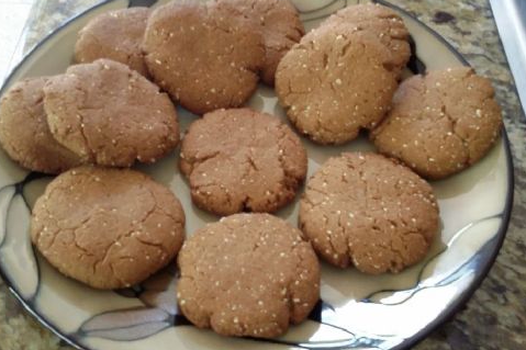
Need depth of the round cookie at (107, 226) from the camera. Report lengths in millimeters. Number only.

468

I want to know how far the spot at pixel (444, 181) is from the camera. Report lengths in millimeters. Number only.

516

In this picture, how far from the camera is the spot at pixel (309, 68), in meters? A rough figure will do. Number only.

0.52

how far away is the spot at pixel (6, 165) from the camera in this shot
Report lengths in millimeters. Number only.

500

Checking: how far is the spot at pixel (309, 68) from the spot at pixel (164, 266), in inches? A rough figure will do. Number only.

5

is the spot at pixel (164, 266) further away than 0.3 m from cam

Yes

